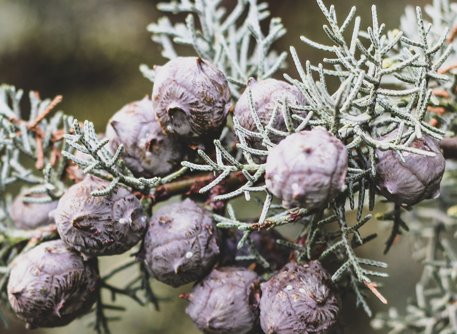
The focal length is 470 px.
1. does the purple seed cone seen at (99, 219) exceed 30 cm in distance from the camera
no
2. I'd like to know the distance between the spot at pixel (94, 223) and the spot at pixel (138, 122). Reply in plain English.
Around 3.1 cm.
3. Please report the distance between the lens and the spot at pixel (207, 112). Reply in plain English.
11.8 cm from the camera.
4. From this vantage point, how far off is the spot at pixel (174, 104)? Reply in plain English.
Estimated at 11.6 cm.
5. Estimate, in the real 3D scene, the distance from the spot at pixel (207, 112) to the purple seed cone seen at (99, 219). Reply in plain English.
The distance is about 3.7 cm.
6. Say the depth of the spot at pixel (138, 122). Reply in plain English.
Looks like 12.8 cm.
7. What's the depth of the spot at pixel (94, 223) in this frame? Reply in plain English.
Depth: 11.3 cm.
